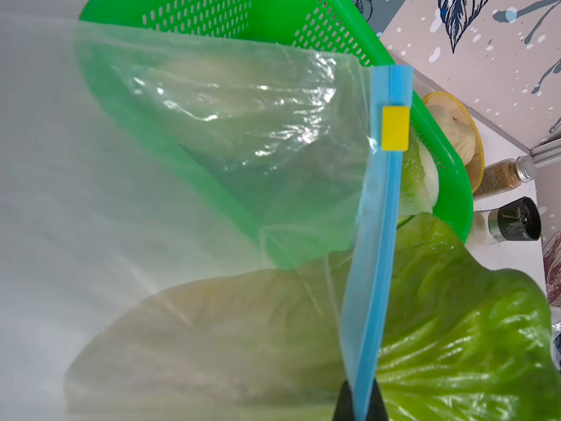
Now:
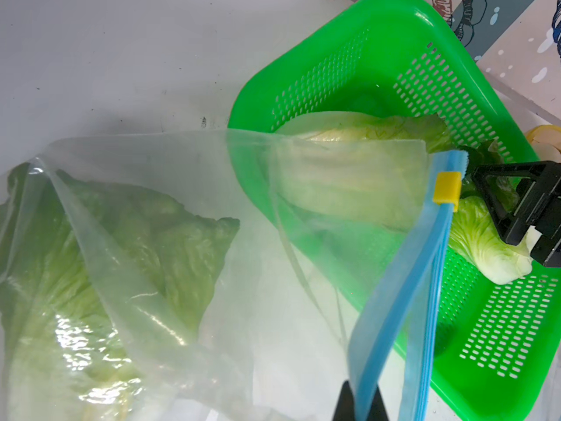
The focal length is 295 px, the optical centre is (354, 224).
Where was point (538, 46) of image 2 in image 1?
[430, 25]
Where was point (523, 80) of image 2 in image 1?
[421, 58]
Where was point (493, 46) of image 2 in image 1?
[391, 23]
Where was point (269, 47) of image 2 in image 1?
out of view
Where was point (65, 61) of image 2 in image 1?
out of view
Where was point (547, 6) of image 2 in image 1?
out of view
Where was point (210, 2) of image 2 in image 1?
out of view
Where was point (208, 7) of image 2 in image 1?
out of view
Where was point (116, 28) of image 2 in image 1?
out of view
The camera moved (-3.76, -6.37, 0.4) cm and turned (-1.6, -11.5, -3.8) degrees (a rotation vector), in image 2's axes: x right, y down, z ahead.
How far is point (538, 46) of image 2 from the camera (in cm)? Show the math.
In image 1: (430, 25)
Lens distortion: small, but non-square pixels can throw off triangulation
Depth ~ 46.5 cm
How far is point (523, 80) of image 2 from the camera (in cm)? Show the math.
In image 1: (421, 58)
Lens distortion: small, but non-square pixels can throw off triangulation
Depth ~ 52.3 cm
